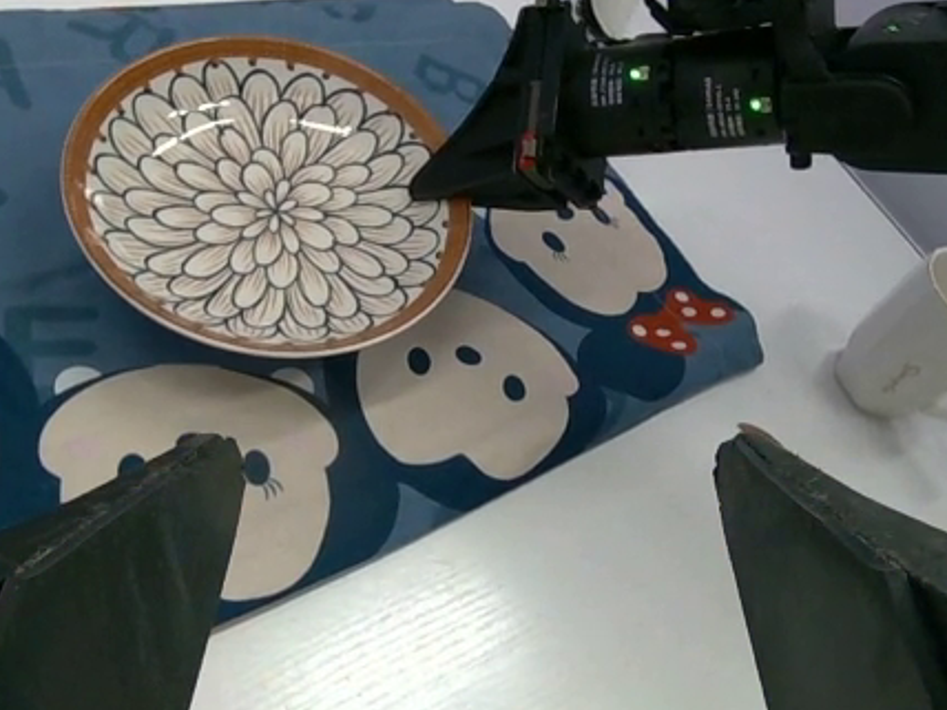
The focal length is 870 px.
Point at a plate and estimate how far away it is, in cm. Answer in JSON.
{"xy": [268, 197], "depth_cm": 46.5}
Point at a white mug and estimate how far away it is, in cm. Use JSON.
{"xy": [932, 335], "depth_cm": 55.2}
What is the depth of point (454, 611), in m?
0.420
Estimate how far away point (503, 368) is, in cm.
51.8
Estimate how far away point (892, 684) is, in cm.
8.3
